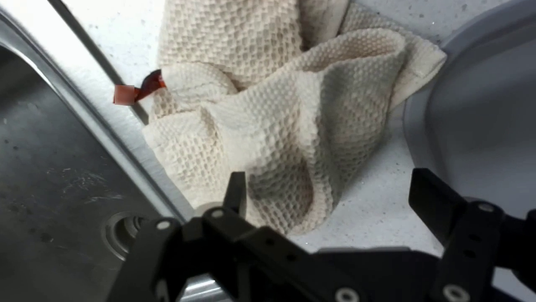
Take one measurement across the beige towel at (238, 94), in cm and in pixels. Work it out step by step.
Real size ≈ 12.9 cm
Opposite edges: (162, 73), (380, 135)
Size in pixels = sqrt((380 - 162)^2 + (135 - 73)^2) = 227 px
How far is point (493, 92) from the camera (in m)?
0.18
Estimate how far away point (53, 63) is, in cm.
19.8
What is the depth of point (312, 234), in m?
0.26
